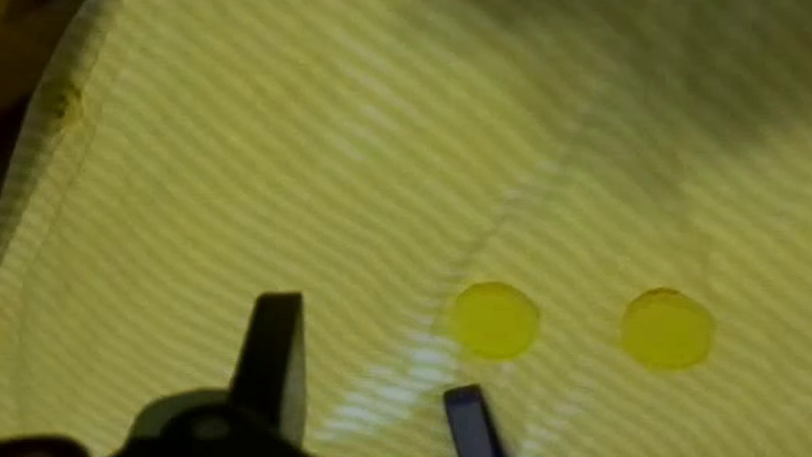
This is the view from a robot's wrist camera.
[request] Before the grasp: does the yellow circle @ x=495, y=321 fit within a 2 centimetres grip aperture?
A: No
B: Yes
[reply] A
